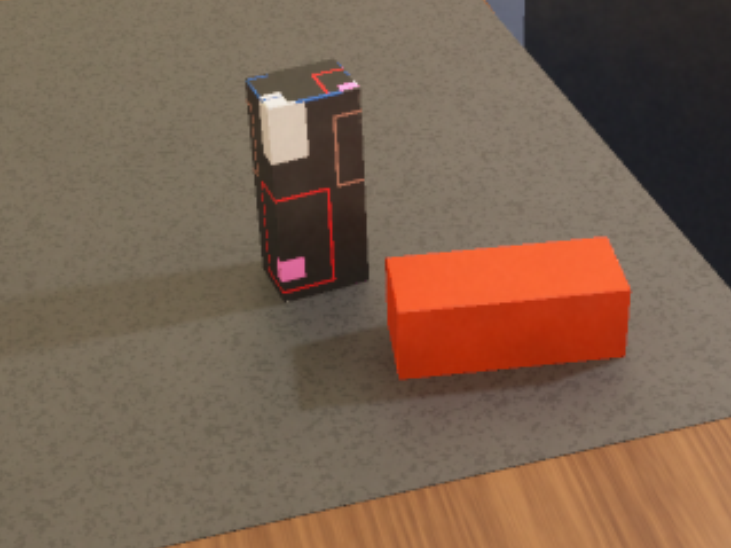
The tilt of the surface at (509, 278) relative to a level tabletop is 0°.
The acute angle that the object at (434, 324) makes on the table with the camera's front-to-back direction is 85°.
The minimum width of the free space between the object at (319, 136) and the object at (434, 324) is 3.9 cm.
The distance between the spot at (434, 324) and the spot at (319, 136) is 11.1 cm.
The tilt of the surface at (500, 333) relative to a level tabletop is 90°.
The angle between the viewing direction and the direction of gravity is 55°.
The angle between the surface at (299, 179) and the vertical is 0°.
